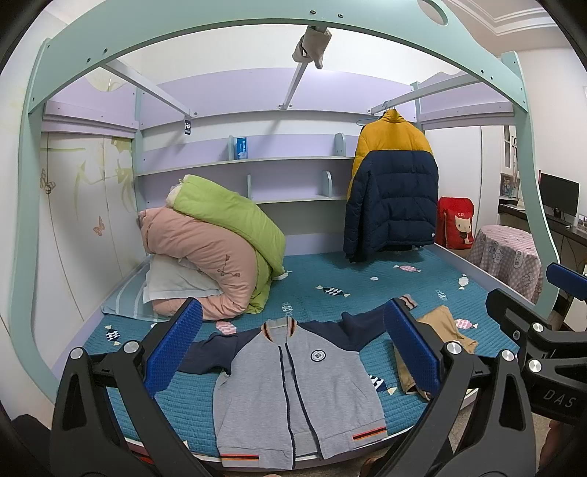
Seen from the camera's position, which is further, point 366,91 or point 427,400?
point 366,91

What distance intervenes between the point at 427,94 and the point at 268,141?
90.3 centimetres

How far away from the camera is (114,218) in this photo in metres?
0.900

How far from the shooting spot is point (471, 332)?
59.7 centimetres

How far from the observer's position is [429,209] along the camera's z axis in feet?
3.432

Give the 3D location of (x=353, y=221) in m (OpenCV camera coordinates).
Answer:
(0.307, -0.079, 1.098)

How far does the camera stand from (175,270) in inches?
32.26

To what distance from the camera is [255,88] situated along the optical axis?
1.085 meters

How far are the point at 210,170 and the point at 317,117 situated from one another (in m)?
0.709

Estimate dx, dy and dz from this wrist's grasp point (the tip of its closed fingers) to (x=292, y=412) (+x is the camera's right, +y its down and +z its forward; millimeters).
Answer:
(-1, 418, 316)

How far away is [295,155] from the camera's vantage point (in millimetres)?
1264

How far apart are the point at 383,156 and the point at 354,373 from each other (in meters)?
0.956

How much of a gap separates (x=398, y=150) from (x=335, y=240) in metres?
0.699

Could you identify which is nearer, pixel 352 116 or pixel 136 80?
pixel 136 80

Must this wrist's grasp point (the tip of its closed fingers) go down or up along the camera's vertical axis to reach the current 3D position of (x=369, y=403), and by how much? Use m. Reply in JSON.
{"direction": "down", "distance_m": 0.404}

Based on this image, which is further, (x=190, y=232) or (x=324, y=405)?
(x=190, y=232)

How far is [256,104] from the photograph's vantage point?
3.685 feet

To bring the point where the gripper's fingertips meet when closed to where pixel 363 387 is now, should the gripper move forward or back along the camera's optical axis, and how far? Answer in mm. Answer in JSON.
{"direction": "forward", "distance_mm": 376}

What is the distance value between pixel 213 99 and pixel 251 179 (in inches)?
21.79

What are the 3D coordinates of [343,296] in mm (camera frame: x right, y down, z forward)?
(236, 274, 991)

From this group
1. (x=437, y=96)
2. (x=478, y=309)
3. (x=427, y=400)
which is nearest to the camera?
(x=427, y=400)

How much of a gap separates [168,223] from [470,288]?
1.436 m

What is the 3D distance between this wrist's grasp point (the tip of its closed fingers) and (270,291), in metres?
0.964

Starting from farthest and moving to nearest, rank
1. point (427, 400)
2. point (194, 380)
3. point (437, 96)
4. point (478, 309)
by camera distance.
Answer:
point (437, 96) > point (478, 309) > point (194, 380) > point (427, 400)

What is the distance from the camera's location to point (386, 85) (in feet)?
3.777

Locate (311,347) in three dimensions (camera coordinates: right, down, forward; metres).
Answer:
(0.065, 0.376, 0.697)

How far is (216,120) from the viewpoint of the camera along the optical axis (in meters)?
1.154
